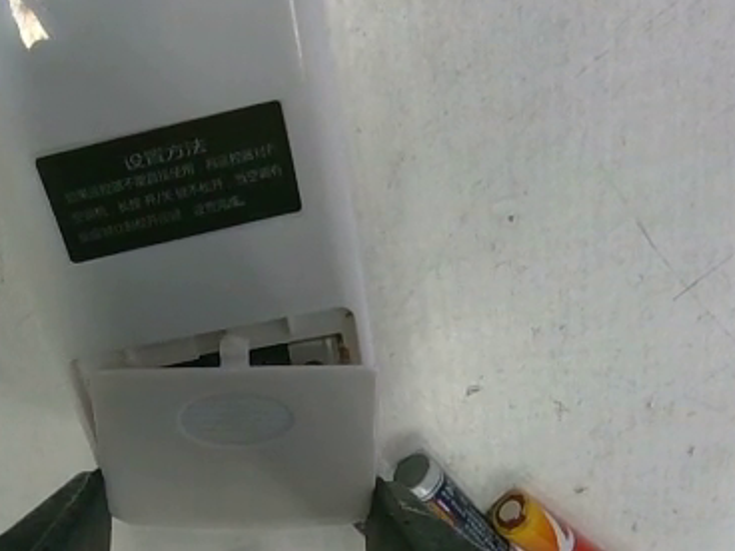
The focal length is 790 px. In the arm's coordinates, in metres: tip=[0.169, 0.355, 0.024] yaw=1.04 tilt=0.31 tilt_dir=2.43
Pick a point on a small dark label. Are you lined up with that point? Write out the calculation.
Small dark label: at (184, 180)
Where the gripper would land: (238, 487)
Error right in the image ≈ -0.008 m
Error up in the image ≈ 0.059 m
Image right, in the arm's axes = (cos(yaw), sin(yaw)) = (cos(1.04), sin(1.04)) = (0.506, 0.862)
Image up, in the arm's axes = (-sin(yaw), cos(yaw)) = (-0.862, 0.506)
Move = error right × image right + error up × image up = -0.008 × (0.506, 0.862) + 0.059 × (-0.862, 0.506) = (-0.055, 0.023) m
New position = tip + move = (0.169, 0.355) + (-0.055, 0.023) = (0.114, 0.378) m
Length of the move = √((-0.055)² + 0.023²) = 0.060 m
Lined up (within 0.02 m)? 0.060 ≥ 0.02, so no
